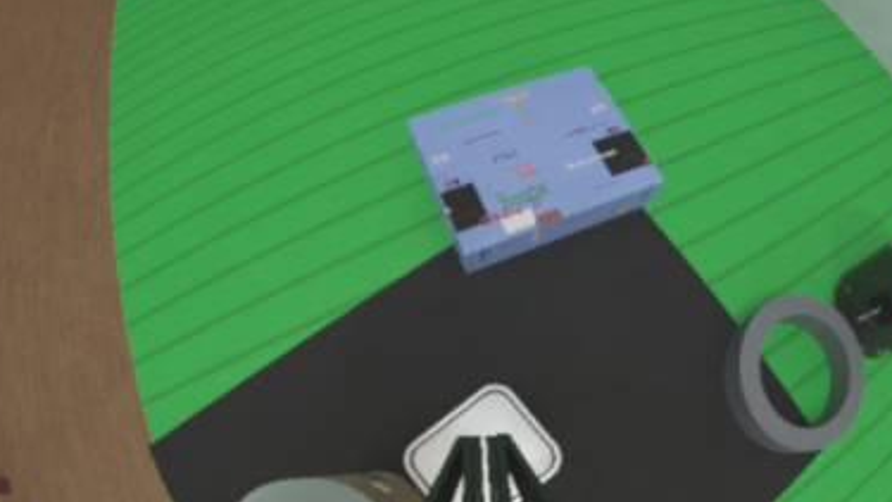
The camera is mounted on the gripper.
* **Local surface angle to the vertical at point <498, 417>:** 89 deg
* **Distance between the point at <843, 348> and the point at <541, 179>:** 23.6 cm
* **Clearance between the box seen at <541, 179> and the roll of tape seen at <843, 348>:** 10.4 cm
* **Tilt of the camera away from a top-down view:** 24 deg
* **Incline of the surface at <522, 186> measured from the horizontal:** 0 deg
